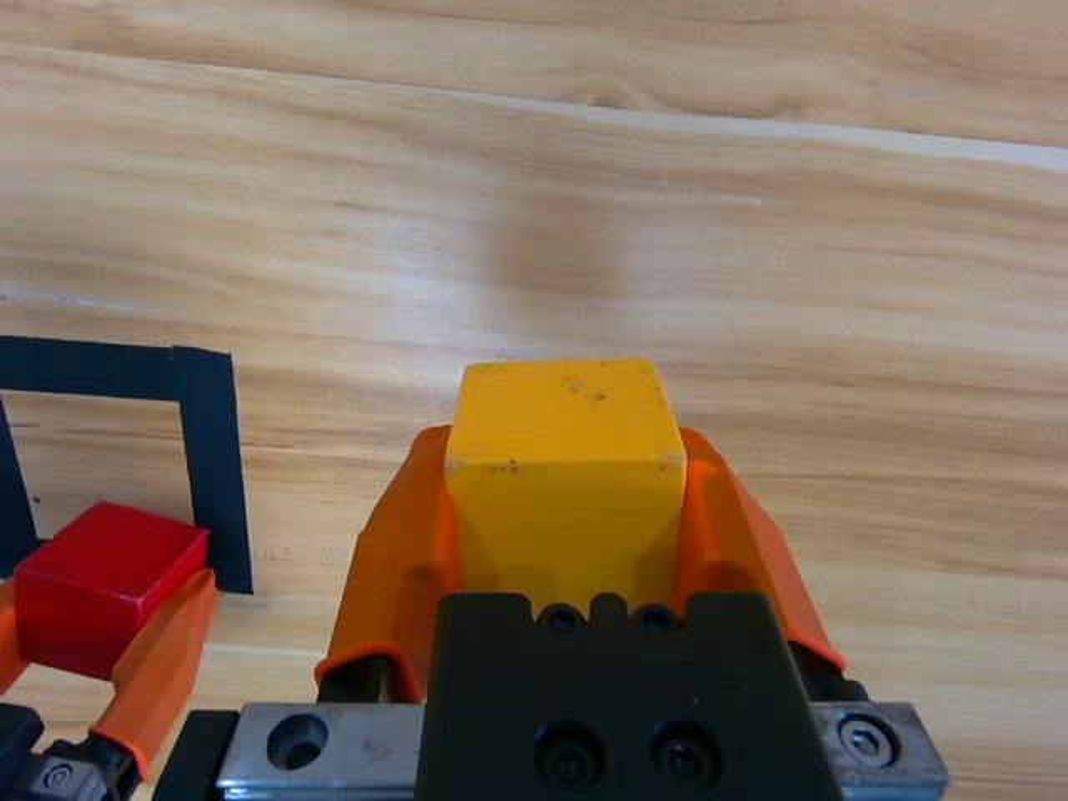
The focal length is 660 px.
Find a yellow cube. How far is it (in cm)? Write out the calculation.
Position in the image: (564, 458)
Endpoints: (449, 489), (683, 483)
Apparent span = sqrt((683 - 449)^2 + (489 - 483)^2) = 234 px
True span ≈ 4.0 cm
Distance from the camera = focal length * true span / apparent span = 660 * 4.0 / 234 = 11.3 cm
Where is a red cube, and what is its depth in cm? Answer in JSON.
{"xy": [97, 579], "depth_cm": 20.8}
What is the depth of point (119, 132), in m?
0.19
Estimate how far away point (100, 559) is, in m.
0.21
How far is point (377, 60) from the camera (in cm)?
18.4
